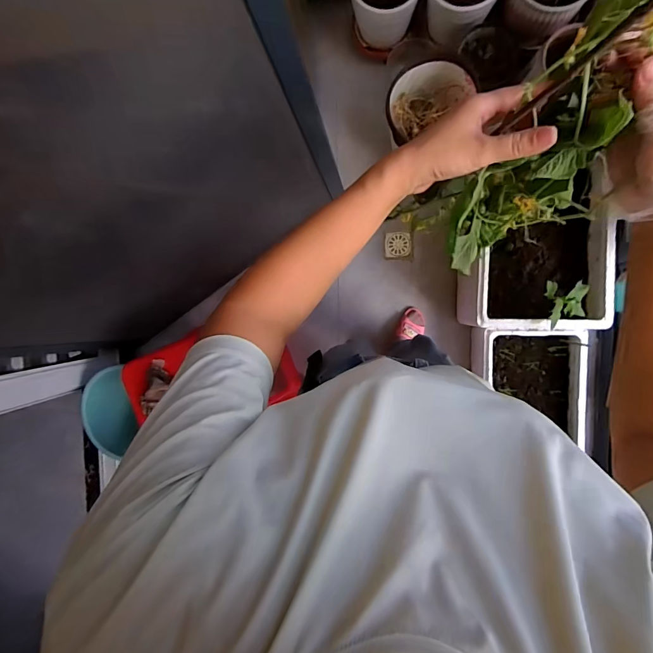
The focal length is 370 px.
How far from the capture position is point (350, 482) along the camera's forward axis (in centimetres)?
21.3

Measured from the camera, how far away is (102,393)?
1233 millimetres

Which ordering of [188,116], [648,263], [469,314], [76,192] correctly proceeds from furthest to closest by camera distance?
[188,116]
[469,314]
[76,192]
[648,263]

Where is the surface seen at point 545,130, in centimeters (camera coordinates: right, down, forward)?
(16.3, -14.6, 27.7)

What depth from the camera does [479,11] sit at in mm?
1095

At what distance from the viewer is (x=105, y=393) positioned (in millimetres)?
1242

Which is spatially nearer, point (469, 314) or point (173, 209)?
point (469, 314)

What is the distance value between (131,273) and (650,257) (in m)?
1.429

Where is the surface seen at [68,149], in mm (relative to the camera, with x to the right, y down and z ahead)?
(-715, -491, 1028)

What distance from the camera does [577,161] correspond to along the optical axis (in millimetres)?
310

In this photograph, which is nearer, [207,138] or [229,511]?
[229,511]

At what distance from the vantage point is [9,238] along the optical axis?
85.6 cm

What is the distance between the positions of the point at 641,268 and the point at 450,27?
1257 millimetres

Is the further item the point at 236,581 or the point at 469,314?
the point at 469,314

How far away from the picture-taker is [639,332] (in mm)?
317

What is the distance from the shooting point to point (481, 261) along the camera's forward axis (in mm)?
1005

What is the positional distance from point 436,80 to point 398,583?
49.58 inches

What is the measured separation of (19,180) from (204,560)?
1.078m

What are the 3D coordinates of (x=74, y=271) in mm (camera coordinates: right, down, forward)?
(-762, -165, 1124)

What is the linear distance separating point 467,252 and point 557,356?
93.3 centimetres

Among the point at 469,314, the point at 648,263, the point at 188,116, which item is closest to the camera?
the point at 648,263

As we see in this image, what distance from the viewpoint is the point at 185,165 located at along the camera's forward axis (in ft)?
4.731

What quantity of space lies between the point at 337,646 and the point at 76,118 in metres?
1.358
